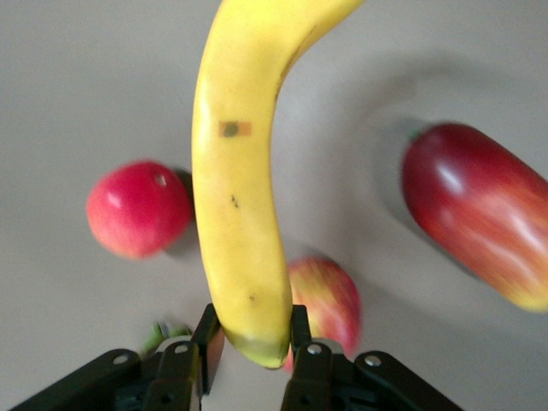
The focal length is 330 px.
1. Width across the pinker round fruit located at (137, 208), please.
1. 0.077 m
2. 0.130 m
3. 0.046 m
1
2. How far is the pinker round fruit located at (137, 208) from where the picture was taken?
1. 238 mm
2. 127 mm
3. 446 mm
1
